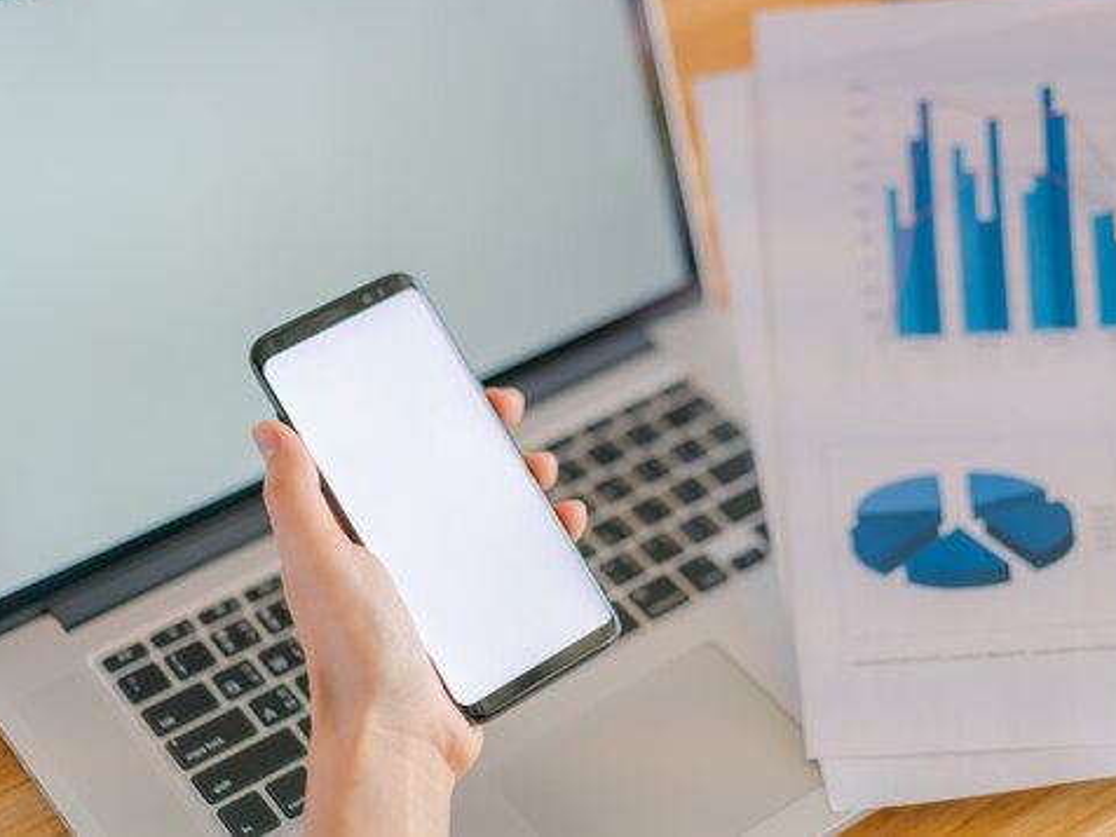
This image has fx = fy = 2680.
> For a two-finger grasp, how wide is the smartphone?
Close to 6.1 cm.
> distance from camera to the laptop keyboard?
I'd say 95.6 cm.
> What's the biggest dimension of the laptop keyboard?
I'd put the laptop keyboard at 23.1 cm.
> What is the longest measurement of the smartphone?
14.3 cm end to end.
